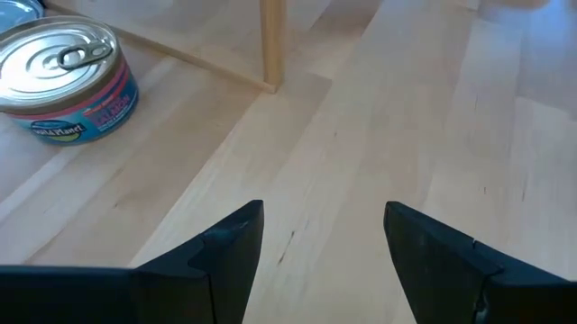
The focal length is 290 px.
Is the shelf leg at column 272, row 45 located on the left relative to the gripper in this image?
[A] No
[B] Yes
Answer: B
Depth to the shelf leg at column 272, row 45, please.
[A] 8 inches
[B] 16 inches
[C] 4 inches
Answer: A
